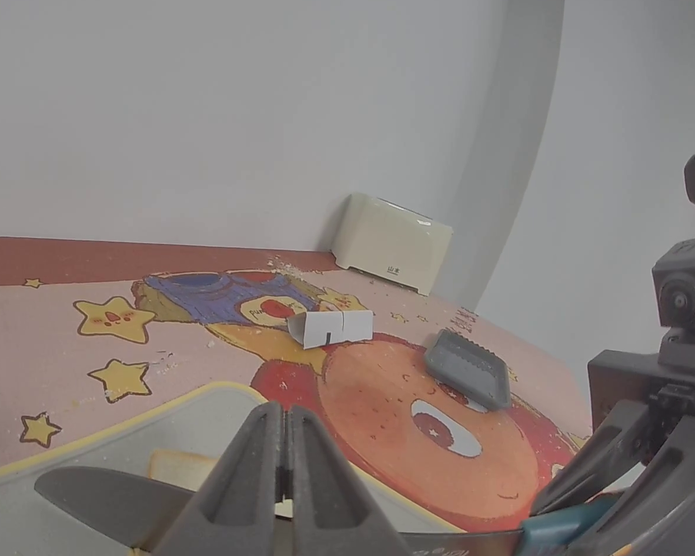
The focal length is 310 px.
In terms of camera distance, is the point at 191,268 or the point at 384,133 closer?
the point at 191,268

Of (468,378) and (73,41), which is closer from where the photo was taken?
(73,41)

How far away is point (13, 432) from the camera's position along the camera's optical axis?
75 mm

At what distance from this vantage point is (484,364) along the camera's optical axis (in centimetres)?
40.7

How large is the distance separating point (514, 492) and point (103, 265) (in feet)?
1.316

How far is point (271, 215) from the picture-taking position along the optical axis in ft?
1.662

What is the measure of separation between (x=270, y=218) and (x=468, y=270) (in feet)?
3.169

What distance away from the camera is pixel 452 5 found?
0.686 metres

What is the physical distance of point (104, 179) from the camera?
25.2 cm

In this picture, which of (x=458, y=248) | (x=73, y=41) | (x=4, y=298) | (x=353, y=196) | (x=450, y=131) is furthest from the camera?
(x=458, y=248)

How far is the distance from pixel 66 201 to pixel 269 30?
34.7 cm

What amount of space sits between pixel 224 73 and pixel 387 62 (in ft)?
1.339

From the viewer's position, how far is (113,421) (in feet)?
0.379

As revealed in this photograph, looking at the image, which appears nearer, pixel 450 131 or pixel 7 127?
pixel 7 127

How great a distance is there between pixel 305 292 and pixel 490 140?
44.62 inches

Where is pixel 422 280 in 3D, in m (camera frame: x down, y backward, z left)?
(0.006, -0.679, -0.164)

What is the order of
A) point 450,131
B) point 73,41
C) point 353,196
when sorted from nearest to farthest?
point 73,41
point 353,196
point 450,131

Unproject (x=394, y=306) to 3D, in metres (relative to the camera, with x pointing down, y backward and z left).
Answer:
(0.047, -0.519, -0.078)

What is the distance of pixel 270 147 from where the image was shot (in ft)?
1.433

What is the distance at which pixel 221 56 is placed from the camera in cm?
30.1

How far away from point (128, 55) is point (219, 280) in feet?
0.886

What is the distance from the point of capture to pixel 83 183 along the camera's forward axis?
0.233 meters

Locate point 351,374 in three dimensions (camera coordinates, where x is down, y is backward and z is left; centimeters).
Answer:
(8.4, -26.7, -0.5)
